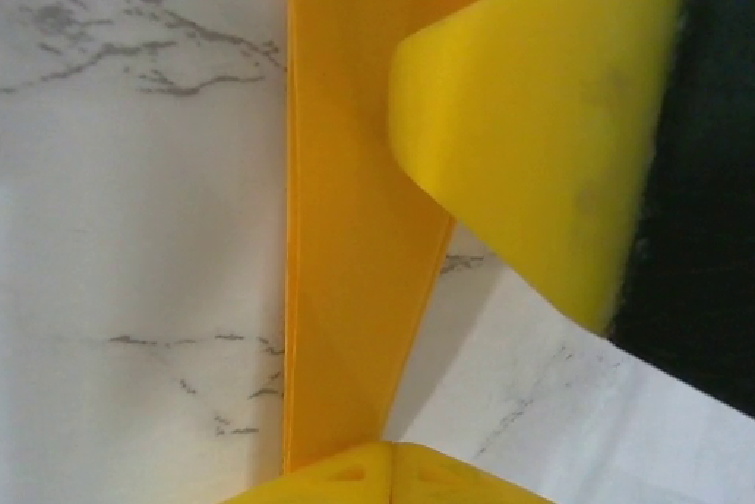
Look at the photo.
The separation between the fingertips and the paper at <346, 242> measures 4.0 cm.
